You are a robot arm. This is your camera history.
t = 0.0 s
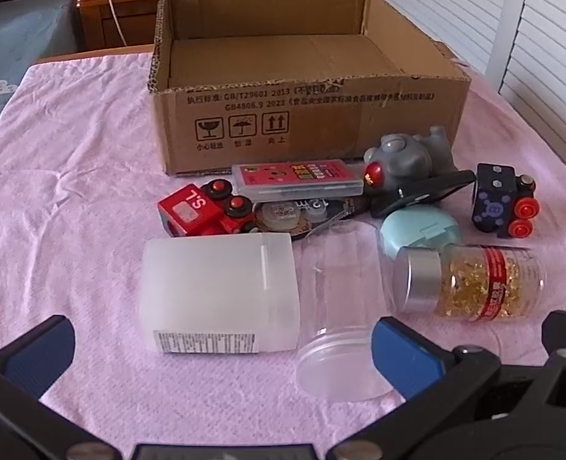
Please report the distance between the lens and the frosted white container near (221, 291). 22.4 centimeters
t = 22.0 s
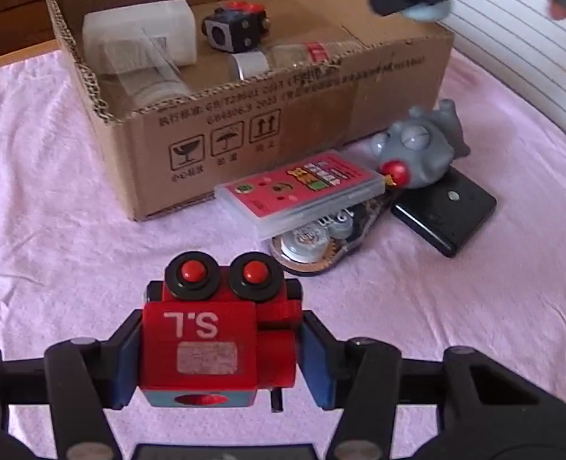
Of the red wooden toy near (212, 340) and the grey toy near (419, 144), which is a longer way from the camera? the grey toy
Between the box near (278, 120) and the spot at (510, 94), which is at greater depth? the spot at (510, 94)
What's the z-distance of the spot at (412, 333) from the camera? 22.9 centimeters
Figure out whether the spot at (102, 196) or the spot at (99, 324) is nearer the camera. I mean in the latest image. the spot at (99, 324)
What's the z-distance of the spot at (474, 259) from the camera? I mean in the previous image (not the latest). 24.5 centimeters
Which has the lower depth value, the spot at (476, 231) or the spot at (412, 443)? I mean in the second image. the spot at (412, 443)
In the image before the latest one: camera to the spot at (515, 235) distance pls 30.9 centimeters
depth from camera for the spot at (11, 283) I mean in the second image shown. 21.7 centimeters
